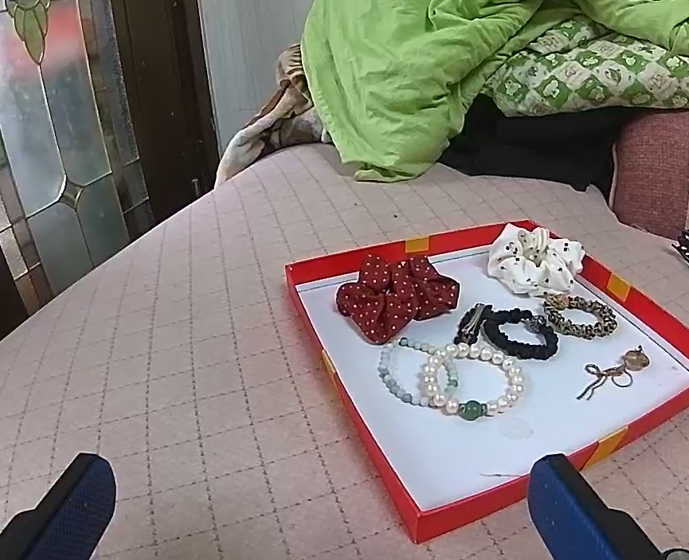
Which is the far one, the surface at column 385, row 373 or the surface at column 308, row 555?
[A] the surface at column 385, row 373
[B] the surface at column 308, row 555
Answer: [A]
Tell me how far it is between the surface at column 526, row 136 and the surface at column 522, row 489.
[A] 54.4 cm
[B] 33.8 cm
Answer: [A]
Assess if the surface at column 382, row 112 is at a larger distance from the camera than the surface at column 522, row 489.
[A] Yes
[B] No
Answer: [A]
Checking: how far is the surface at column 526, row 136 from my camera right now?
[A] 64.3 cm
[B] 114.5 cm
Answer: [A]
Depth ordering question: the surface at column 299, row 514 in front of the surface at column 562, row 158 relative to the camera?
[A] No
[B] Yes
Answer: [B]
